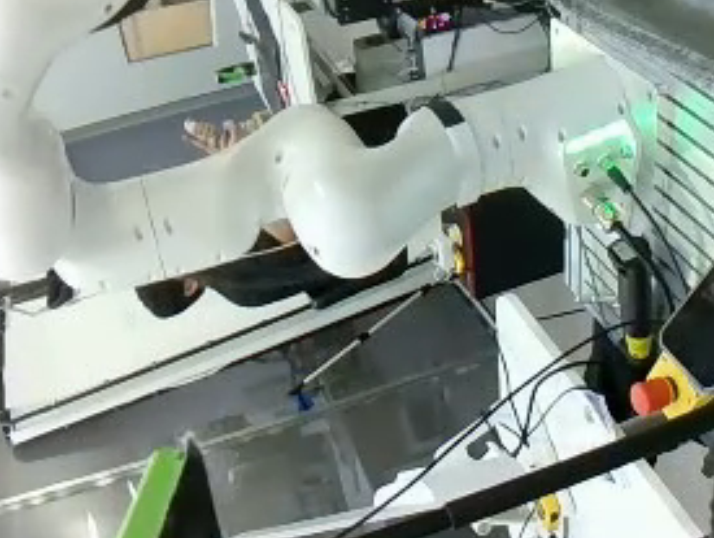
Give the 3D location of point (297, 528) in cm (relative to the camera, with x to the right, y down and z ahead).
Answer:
(-23.6, 98.8, 348.4)

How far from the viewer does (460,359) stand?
407.7 cm

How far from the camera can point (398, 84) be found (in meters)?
2.73

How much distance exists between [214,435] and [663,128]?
3.17m

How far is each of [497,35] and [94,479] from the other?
2.35 metres

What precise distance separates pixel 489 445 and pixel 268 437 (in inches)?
98.38

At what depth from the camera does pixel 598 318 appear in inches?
47.10

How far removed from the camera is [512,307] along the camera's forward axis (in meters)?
1.34

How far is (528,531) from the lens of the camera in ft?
4.73

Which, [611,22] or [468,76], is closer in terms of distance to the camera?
[611,22]

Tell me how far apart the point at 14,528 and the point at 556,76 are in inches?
122.76

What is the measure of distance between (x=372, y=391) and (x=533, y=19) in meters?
1.95

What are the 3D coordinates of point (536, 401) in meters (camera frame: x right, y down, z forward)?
(0.246, 0.185, 1.277)

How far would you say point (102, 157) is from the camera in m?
5.55

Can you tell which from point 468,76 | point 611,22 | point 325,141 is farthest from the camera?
point 468,76

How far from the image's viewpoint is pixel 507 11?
8.182 ft

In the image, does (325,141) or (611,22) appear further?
(325,141)

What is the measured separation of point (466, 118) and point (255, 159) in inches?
9.22

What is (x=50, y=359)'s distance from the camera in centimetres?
356.7

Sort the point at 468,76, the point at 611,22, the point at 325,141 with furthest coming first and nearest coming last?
the point at 468,76, the point at 325,141, the point at 611,22

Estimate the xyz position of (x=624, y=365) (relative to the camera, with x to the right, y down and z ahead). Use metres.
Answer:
(0.325, 0.120, 1.111)

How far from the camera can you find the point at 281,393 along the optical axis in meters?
4.04
